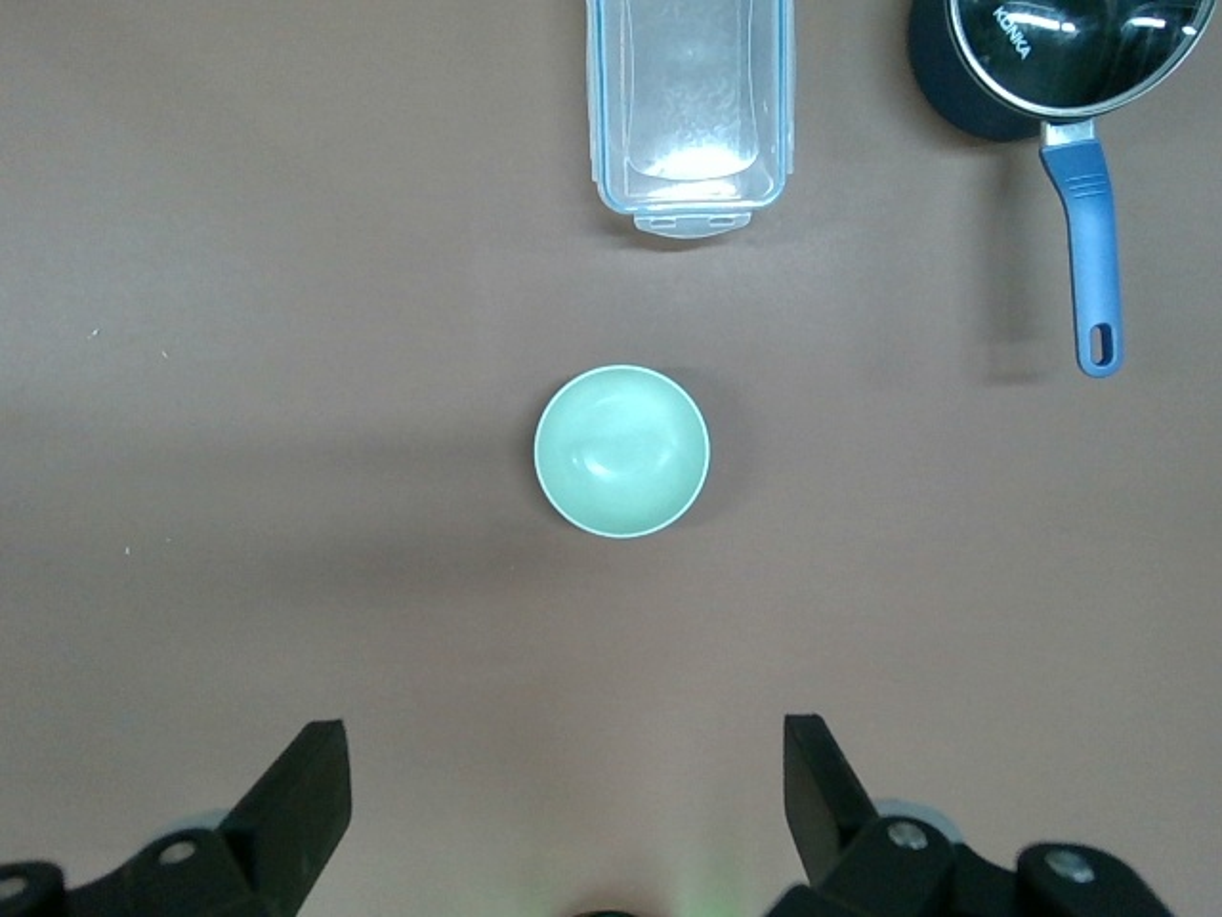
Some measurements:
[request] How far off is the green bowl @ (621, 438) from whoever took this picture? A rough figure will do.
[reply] It's roughly 24 inches from the lens.
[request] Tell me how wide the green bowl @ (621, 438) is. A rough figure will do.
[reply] Looks like 5 inches.
